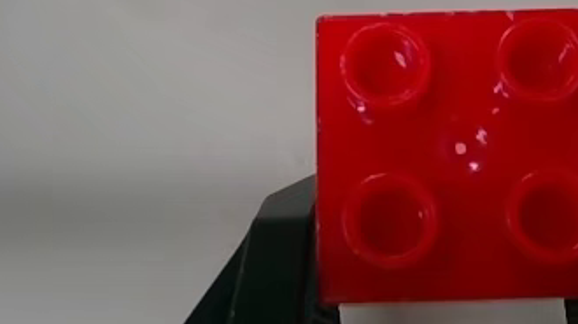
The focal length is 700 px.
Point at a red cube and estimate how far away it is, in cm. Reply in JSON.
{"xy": [465, 181], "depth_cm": 7.1}
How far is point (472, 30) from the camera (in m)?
0.074
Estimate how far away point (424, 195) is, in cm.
7.0
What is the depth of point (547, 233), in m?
0.071
